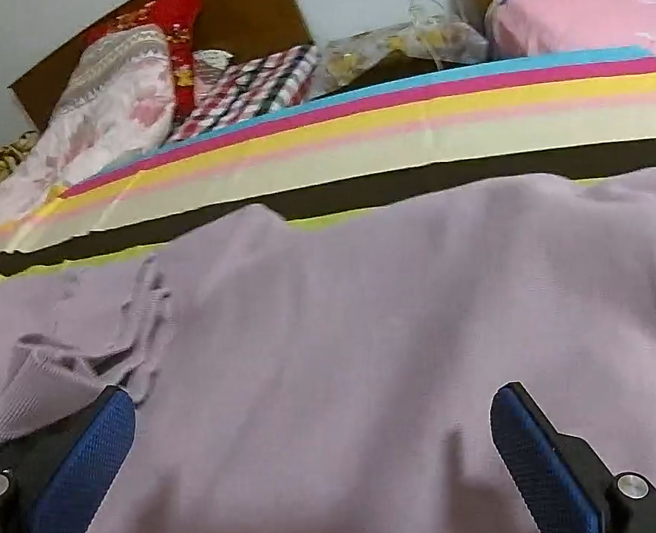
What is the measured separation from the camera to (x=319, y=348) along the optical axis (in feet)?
0.72

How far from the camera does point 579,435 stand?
0.13 m

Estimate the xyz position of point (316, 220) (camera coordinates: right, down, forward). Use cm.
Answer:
(-0.8, -3.1, 31.2)

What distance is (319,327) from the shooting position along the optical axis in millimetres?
230

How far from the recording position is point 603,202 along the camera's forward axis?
0.19m

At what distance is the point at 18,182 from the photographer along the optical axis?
4.326 feet

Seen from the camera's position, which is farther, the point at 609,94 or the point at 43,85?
the point at 43,85

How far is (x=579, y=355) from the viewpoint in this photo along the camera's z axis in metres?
0.15

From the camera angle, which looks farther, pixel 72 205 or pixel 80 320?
pixel 72 205

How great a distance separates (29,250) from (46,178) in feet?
3.54

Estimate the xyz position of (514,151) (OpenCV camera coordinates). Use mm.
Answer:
(132, -81, 297)

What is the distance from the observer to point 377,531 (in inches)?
5.66

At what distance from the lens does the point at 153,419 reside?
226 mm

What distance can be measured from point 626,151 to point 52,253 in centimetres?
55.3

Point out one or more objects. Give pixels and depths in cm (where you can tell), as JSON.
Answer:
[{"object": "rainbow-striped sheet", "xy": [384, 124], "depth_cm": 38.8}, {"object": "ribbed cuff", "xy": [37, 391]}]

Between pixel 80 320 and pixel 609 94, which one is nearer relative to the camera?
pixel 80 320

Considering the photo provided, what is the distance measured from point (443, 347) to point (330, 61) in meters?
1.30

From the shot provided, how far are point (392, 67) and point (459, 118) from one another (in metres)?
0.92
